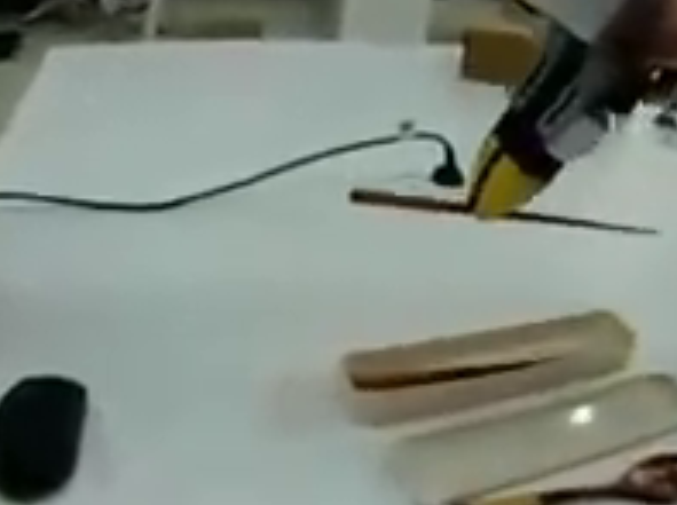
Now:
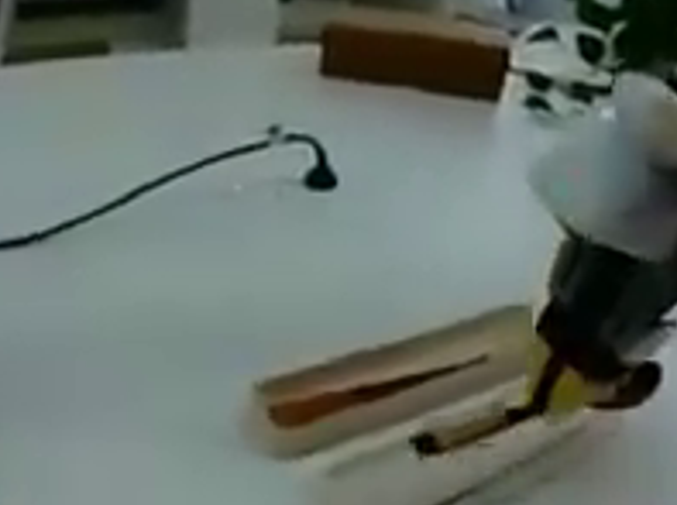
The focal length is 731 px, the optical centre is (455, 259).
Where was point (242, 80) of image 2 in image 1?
[382, 74]
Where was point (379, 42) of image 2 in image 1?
[521, 49]
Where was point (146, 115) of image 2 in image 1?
[287, 101]
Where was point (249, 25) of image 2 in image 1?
[402, 19]
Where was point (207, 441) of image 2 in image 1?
[304, 401]
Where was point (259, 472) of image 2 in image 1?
[342, 435]
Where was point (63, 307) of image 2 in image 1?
[190, 269]
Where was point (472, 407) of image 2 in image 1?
[544, 399]
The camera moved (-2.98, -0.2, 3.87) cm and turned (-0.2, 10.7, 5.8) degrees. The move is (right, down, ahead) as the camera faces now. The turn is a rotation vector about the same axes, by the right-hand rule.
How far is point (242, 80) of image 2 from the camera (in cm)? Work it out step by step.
Match in image 1: (382, 74)
Lens distortion: too large to triangulate
Depth: about 106.4 cm
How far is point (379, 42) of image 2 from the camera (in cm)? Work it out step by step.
Match in image 1: (521, 49)
Lens distortion: too large to triangulate
Depth: about 111.1 cm
